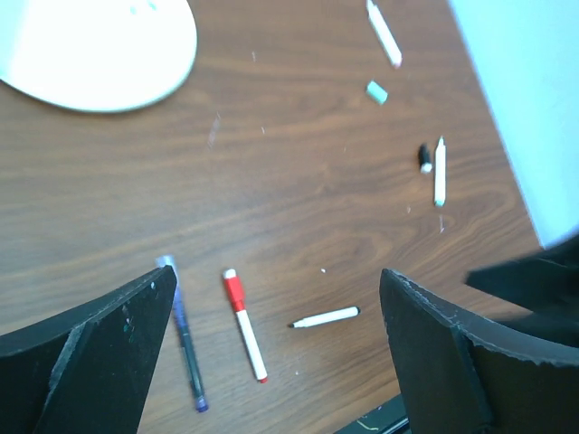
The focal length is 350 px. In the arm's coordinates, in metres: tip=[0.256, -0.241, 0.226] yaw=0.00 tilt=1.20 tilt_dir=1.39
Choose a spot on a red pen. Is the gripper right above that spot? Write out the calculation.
Red pen: pixel (233, 287)
Going straight down, the gripper lands at: (190, 310)
Offset right in the picture ≈ 0.036 m
Offset up in the picture ≈ 0.022 m
Picture right, in the arm's axes = (cos(yaw), sin(yaw)) = (cos(0.00), sin(0.00)) = (1.000, 0.000)
Picture up, in the arm's axes = (-sin(yaw), cos(yaw)) = (0.000, 1.000)
Move = offset right * picture right + offset up * picture up = 0.036 * (1.000, 0.000) + 0.022 * (0.000, 1.000) = (0.036, 0.022) m
Goal = tip + move = (0.256, -0.241) + (0.036, 0.022) = (0.292, -0.219) m
Distance to move = sqrt(0.036^2 + 0.022^2) = 0.042 m
Lined up (within 0.02 m)? 0.042 >= 0.02, so no
